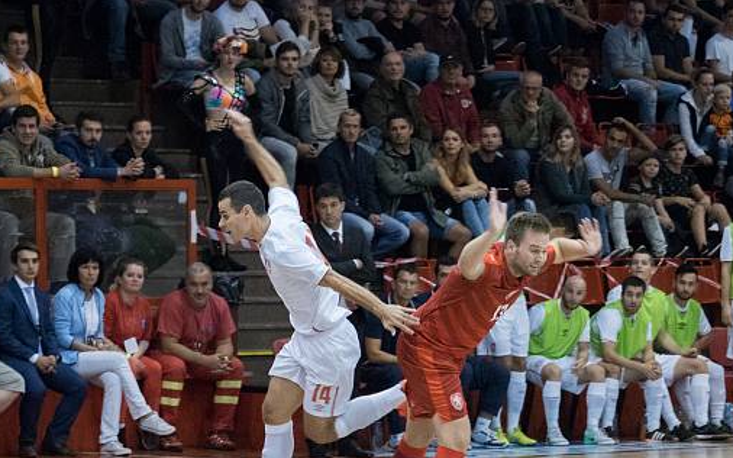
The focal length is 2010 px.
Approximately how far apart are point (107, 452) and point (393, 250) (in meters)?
3.61

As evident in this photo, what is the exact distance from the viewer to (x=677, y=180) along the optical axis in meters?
21.2

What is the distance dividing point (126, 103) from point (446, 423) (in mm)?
11510

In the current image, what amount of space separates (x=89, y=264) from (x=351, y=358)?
256 inches

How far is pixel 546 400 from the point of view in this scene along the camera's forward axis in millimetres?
18126

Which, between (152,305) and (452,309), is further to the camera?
(152,305)

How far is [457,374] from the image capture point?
9900mm

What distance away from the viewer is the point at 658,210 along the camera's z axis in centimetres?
2085

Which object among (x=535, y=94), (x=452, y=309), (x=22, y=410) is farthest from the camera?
(x=535, y=94)

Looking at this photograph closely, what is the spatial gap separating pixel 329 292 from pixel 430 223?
8445mm

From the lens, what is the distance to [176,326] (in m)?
17.2

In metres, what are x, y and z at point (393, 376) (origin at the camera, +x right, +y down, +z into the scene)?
(0.22, 1.21, 16.53)

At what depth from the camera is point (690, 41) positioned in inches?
934

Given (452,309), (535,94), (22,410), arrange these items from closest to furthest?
(452,309) → (22,410) → (535,94)

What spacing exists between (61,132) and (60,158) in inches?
24.7

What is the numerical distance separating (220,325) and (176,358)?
496 millimetres

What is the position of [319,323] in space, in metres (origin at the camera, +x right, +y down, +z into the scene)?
(-0.25, 0.50, 10.69)

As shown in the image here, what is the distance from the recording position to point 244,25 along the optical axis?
2014 centimetres

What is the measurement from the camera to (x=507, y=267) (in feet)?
31.9

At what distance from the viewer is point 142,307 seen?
17.2 m

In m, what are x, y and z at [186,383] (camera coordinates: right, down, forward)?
(-1.56, 1.34, 17.46)

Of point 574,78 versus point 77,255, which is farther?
point 574,78
